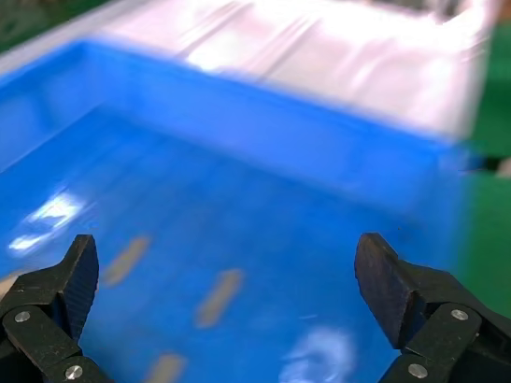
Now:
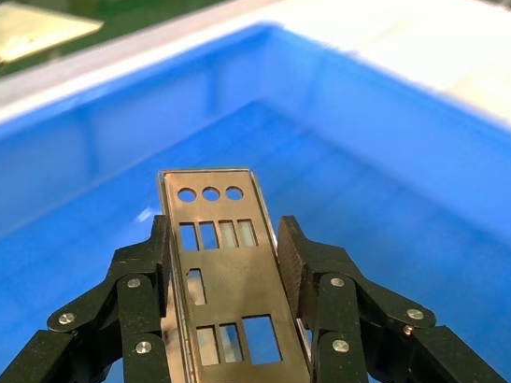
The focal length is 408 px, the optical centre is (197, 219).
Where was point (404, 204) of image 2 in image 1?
[256, 163]
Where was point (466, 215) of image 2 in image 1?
[307, 163]
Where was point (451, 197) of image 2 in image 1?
[292, 150]
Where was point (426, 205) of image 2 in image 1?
[275, 161]
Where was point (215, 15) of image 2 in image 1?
[90, 28]
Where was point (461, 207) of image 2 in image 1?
[301, 158]
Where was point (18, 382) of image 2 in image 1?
on the gripper
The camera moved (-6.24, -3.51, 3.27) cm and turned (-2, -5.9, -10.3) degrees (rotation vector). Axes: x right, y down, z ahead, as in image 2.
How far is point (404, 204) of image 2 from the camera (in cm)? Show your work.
Same point in image 1: (256, 163)
Lens distortion: small
Corrected for the turn = (256, 163) rotated by (2, 5.9, 10.3) degrees = (311, 163)
Disparity in x = 311 - 404 = -93 px
Pixels from centre = 311 - 197 = 114 px
Depth = (focal length · move right - pixels from centre · move ahead) / disparity = (408 · (-6.24) - 114 · 3.27) / (-93) = (-2545.92 - 372.78) / (-93) = -2918.7 / (-93) = 31.4 cm
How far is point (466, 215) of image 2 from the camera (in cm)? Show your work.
Same point in image 1: (307, 163)
Lens distortion: small
Corrected for the turn = (307, 163) rotated by (2, 5.9, 10.3) degrees = (364, 172)
Disparity in x = 364 - 466 = -102 px
Pixels from centre = 364 - 197 = 167 px
Depth = (focal length · move right - pixels from centre · move ahead) / disparity = (408 · (-6.24) - 167 · 3.27) / (-102) = (-2545.92 - 546.09) / (-102) = -3092.01 / (-102) = 30.3 cm
